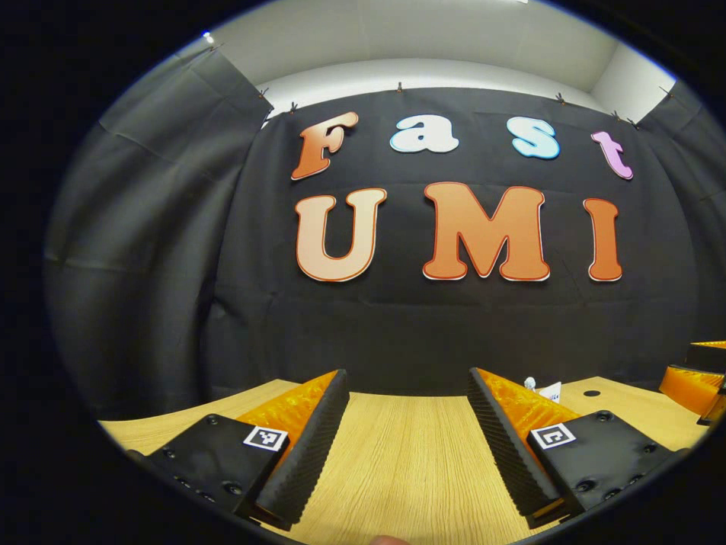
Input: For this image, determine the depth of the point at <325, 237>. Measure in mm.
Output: 688 mm
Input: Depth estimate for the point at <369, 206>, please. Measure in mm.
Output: 660 mm
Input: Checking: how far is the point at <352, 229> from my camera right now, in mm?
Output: 668 mm
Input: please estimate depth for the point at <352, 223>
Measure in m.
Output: 0.671 m
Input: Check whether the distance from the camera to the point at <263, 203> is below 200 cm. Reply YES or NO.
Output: YES
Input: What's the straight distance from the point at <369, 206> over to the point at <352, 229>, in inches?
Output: 3.4 in
